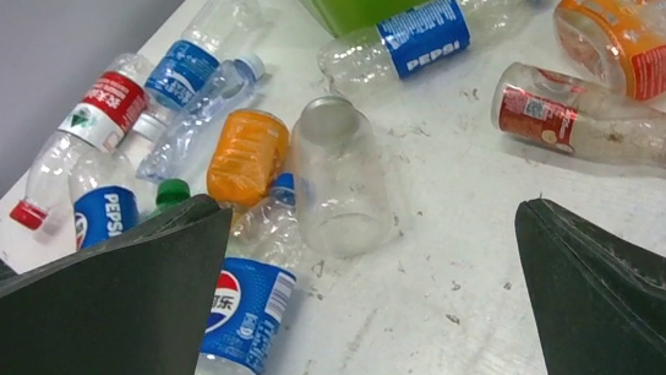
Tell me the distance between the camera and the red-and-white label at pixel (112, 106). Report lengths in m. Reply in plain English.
Roughly 0.609 m from the viewpoint.
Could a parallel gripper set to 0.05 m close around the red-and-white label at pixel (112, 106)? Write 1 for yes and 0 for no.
0
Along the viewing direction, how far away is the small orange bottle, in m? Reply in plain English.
0.476 m.
